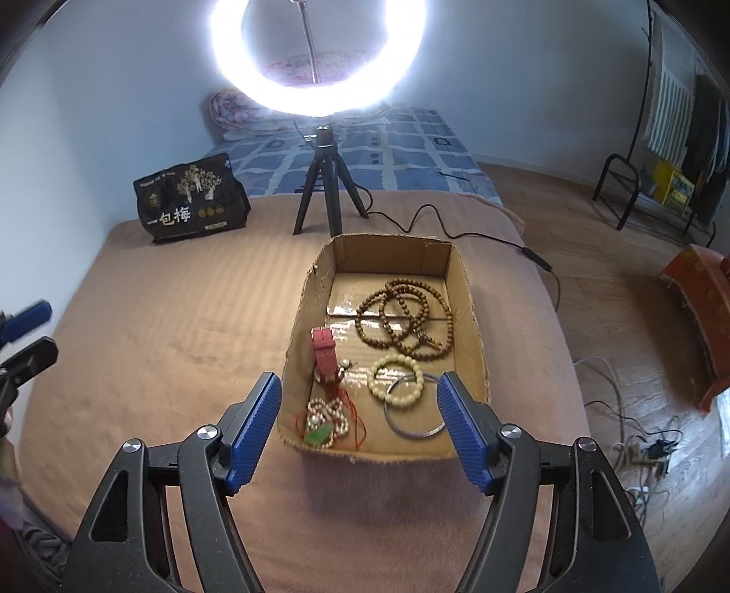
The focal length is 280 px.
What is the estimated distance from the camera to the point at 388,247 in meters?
0.359

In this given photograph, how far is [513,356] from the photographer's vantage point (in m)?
0.299

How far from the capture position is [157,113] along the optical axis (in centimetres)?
58.4

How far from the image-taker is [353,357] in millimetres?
306

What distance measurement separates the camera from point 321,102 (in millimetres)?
274

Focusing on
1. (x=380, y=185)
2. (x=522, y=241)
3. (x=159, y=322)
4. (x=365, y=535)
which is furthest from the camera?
(x=380, y=185)

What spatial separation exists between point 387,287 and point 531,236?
3.074 ft

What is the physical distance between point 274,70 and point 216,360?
14.64 inches

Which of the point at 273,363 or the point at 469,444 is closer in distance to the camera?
the point at 469,444

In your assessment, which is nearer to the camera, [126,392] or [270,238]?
[126,392]

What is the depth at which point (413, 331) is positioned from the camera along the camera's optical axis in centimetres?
32.3

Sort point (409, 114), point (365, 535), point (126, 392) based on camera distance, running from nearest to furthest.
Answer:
1. point (365, 535)
2. point (126, 392)
3. point (409, 114)

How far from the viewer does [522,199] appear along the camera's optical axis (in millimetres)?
1146

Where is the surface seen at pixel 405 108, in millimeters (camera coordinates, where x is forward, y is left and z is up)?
(1170, -235, 990)

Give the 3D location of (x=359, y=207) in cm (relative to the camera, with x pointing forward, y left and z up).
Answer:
(47.0, 0.0, 16.6)

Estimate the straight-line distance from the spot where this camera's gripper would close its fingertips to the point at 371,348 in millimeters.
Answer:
185

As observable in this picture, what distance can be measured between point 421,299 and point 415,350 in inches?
2.60

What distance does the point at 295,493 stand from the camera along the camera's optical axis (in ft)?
0.710

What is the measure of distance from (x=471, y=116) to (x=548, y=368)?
151.5 cm

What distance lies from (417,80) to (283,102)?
1.296m

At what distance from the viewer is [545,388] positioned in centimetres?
27.0

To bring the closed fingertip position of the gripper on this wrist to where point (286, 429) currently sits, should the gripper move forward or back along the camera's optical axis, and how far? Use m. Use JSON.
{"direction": "forward", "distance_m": 0.084}

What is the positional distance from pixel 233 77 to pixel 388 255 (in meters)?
0.327

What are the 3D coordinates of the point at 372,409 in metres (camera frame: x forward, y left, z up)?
(0.263, -0.013, -0.106)

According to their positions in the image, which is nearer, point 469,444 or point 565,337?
point 469,444

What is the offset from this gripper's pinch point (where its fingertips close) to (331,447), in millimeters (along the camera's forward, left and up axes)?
(111, 28, -101)

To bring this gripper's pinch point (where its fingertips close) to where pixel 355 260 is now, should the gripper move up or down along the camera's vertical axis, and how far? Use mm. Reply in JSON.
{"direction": "up", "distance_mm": 94}
